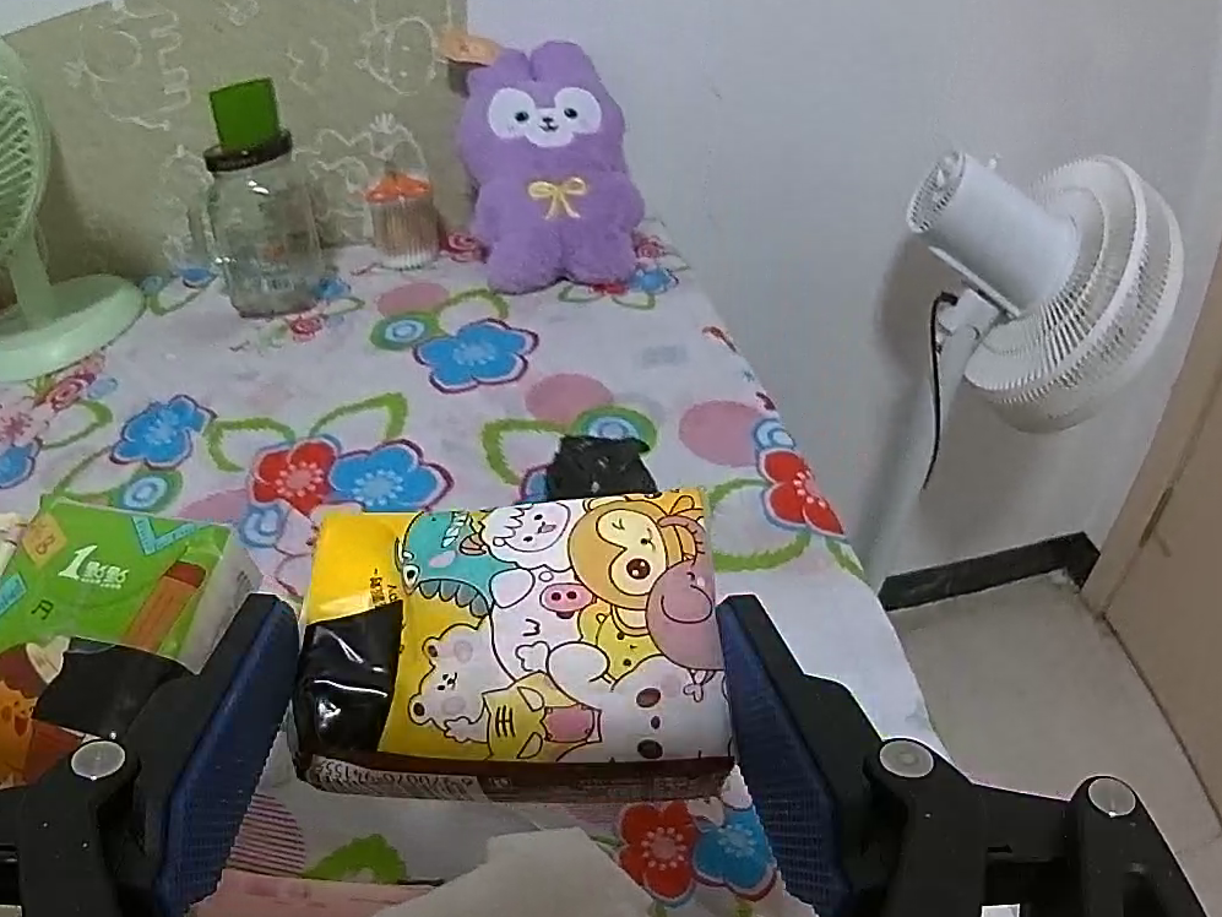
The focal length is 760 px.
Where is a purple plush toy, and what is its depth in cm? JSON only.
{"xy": [558, 207], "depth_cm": 56.3}
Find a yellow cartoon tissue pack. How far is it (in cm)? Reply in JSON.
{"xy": [523, 650], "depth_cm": 11.0}
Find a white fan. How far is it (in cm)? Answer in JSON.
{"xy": [1069, 262], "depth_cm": 53.8}
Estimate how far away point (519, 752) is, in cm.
10.1
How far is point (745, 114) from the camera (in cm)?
66.7
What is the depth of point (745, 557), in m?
0.345
